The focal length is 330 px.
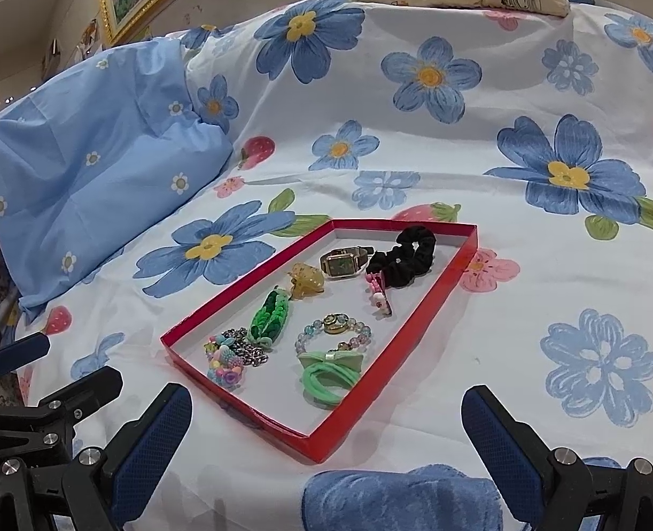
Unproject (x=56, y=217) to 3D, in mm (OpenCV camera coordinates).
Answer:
(-636, -130, 579)

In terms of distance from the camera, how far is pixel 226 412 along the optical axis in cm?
20.5

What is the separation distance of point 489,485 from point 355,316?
19.8cm

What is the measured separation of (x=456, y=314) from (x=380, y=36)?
1.790 ft

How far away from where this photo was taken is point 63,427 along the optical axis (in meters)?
0.09

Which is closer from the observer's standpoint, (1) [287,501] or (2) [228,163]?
(1) [287,501]

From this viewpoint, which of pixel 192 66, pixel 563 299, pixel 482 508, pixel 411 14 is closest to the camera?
pixel 482 508

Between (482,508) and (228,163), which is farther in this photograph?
(228,163)

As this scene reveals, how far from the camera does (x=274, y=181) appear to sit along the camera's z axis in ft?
2.15

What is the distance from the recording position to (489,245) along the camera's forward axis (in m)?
0.34

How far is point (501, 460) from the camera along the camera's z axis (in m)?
0.07

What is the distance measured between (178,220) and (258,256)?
1.033 ft

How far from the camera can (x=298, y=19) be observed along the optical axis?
57.1 centimetres

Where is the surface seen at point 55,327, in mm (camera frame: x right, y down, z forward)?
(-438, 89, 392)

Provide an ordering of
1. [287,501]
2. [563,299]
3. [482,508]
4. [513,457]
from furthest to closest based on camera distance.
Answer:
[563,299] > [287,501] > [482,508] > [513,457]

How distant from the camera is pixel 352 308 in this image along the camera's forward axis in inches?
12.16

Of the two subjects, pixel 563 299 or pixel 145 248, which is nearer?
pixel 563 299

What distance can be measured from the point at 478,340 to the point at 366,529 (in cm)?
16.3

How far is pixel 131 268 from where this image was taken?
52.4 cm

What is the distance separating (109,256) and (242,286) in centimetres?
44.3

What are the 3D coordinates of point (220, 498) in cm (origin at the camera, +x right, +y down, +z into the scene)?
(-5.6, 12.2, 13.6)

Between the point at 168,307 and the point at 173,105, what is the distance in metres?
0.74

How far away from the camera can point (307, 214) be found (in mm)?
540
